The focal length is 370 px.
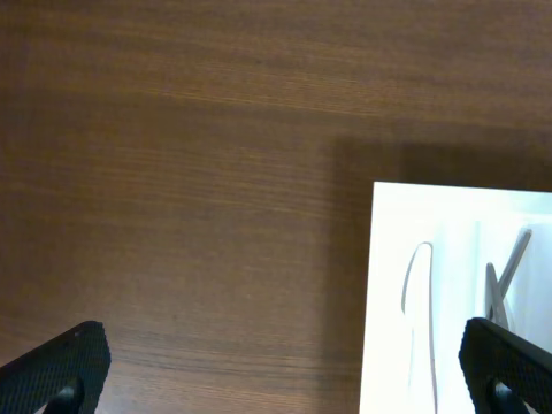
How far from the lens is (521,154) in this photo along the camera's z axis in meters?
0.351

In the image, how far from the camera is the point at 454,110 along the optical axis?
1.168 feet

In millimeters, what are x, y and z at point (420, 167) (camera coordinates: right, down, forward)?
(140, -38, 357)

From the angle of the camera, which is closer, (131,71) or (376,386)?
(376,386)

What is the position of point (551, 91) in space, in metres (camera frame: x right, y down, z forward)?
(0.267, -0.112, 0.350)

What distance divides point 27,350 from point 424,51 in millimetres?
498

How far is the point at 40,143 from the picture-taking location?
1.261 ft

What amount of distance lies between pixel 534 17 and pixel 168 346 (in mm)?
482

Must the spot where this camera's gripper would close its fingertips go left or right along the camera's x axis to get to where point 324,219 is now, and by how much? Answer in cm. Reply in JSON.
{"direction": "right", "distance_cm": 4.6}

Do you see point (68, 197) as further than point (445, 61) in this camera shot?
Yes

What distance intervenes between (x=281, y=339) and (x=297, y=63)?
0.891ft

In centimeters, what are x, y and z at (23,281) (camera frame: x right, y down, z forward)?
(-25.6, 7.5, 38.4)

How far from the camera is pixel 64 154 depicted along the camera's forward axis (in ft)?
1.255

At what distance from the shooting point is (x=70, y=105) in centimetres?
38.3

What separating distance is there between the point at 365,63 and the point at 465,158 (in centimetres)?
13.4

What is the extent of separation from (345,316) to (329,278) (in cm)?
4.0

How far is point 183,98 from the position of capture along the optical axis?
14.76 inches

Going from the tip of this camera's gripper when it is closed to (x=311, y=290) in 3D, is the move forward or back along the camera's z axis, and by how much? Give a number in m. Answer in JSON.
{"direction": "forward", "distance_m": 0.268}

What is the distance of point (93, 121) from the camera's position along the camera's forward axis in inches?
15.00

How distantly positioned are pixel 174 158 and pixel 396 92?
228 mm

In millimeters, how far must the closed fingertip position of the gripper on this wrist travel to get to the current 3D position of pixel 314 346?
288

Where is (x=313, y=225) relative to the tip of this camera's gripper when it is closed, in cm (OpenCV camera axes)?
(3.5, -1.5, 26.9)

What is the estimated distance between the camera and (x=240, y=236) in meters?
0.369

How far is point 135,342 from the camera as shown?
375mm
